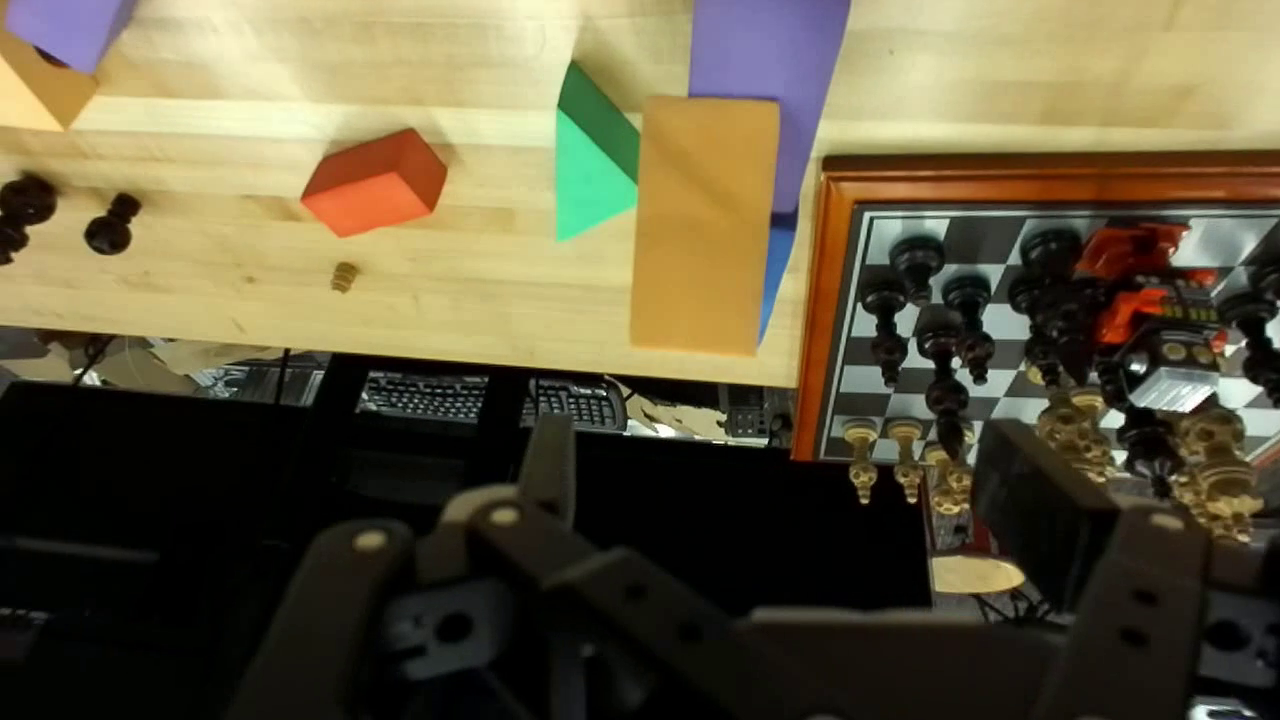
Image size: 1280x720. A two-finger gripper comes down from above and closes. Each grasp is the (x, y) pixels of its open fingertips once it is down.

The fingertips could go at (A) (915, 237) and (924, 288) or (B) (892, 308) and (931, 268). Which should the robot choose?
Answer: A

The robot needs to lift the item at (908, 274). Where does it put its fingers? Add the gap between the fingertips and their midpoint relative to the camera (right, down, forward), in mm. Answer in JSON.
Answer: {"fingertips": [[896, 284], [941, 240]], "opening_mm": 43, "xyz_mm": [161, -57, 426]}

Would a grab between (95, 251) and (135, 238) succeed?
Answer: No

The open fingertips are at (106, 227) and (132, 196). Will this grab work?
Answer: Yes

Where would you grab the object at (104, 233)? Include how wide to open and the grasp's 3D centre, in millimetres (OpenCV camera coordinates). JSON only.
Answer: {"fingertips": [[62, 186], [175, 240]], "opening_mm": 71, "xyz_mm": [-360, -101, 509]}

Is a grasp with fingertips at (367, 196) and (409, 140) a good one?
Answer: No

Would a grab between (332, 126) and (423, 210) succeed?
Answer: Yes

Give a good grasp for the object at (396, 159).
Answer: [[306, 161], [437, 155]]

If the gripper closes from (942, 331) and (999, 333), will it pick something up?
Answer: Yes

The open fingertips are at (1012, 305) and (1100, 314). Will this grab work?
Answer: No

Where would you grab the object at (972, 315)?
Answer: [[934, 326], [1008, 336]]

